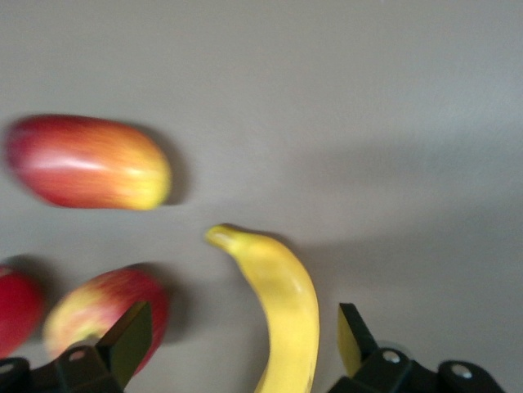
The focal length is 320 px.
the banana lateral displacement from the fingertips: Right: 0.8 in.
the streaked apple at (22, 302) sideways distance from gripper: Left: 6.8 in.
fingers to the streaked apple at (22, 302) forward along the gripper's pointing direction: 2.8 in.
depth at the banana: 8.5 in.
